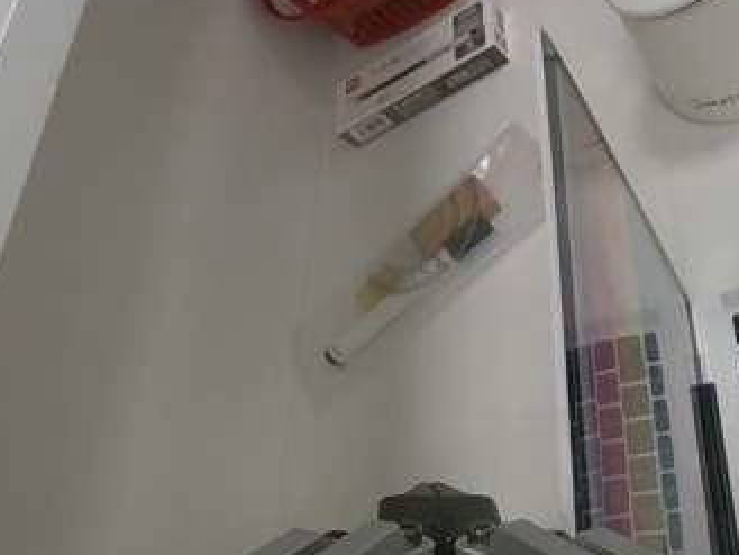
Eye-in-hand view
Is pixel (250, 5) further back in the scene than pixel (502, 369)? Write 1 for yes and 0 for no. 1
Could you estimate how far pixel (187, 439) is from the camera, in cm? Around 53.8 cm.
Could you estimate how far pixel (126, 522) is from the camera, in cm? Around 48.6 cm.
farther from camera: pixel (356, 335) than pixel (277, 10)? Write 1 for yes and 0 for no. 0
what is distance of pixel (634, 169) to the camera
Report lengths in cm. Around 51.9 cm.
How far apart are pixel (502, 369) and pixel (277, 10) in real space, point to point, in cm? Around 37.2 cm.
